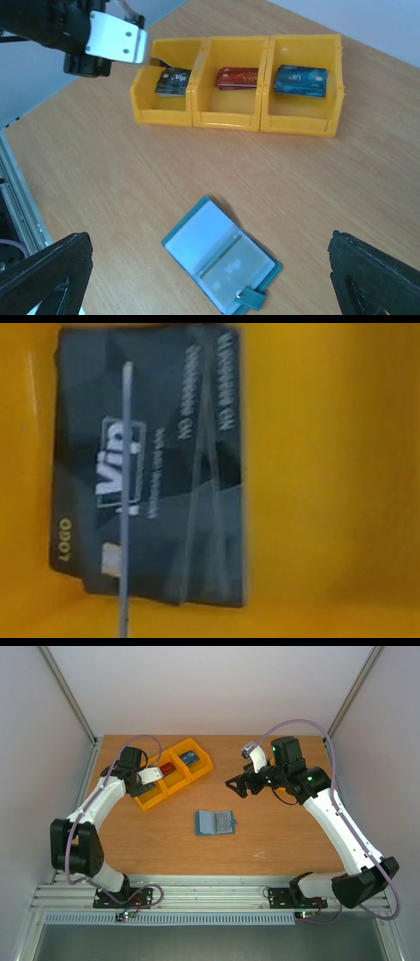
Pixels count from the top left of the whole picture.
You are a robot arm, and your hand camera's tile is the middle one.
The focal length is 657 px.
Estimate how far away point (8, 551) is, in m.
0.233
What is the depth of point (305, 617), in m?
0.197
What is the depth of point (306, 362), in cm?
20.0
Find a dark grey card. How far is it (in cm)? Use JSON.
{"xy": [173, 472], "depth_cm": 20.4}
